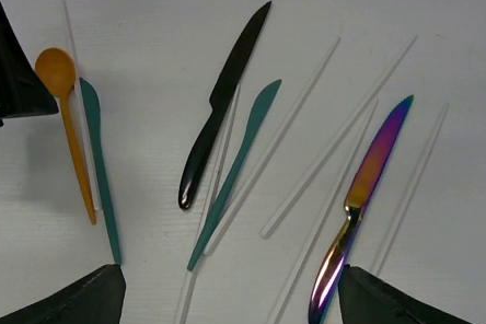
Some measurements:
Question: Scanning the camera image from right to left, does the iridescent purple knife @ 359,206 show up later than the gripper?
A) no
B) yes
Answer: A) no

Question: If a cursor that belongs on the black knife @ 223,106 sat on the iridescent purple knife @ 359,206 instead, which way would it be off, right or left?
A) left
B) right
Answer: B) right

